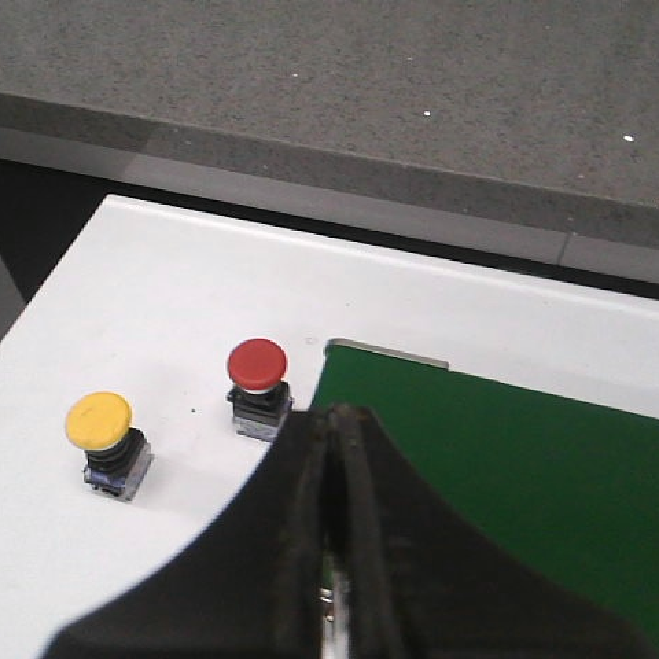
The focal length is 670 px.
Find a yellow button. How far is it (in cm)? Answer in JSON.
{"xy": [98, 419], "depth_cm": 39.8}
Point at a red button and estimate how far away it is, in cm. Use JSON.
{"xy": [257, 363], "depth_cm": 42.6}
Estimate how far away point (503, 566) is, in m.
0.066
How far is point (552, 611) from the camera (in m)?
0.056
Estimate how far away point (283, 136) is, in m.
0.543
